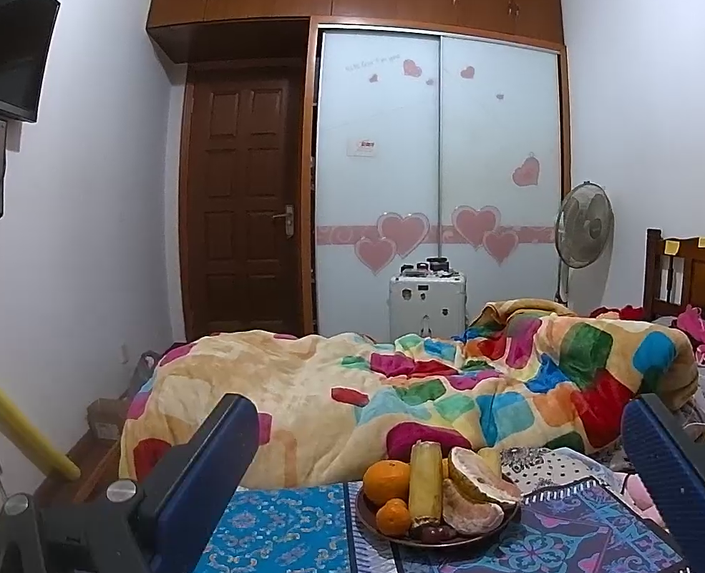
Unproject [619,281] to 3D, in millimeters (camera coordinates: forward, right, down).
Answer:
(1906, 1320, -18)

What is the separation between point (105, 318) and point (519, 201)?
2.299 m

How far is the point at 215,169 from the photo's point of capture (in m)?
2.804

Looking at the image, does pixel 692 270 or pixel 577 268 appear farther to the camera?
pixel 577 268

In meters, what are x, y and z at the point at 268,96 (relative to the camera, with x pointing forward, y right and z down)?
(2.750, -0.609, -1.255)

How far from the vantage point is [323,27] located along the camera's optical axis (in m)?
2.123

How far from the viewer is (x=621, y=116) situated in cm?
177.2

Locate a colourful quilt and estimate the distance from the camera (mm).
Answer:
(440, 391), 933 mm

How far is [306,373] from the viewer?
108.5cm

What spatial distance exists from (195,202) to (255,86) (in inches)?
34.30

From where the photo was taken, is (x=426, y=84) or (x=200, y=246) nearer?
(x=426, y=84)

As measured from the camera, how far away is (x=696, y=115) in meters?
1.255

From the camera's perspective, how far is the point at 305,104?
217.5 cm

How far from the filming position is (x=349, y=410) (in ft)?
2.790

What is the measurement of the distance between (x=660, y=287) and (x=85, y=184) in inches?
102.51

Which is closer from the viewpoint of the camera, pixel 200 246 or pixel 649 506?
pixel 649 506

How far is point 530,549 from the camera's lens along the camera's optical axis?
37.4 centimetres

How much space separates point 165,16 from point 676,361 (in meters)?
2.813

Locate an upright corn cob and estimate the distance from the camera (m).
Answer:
[426, 476], 0.454 m
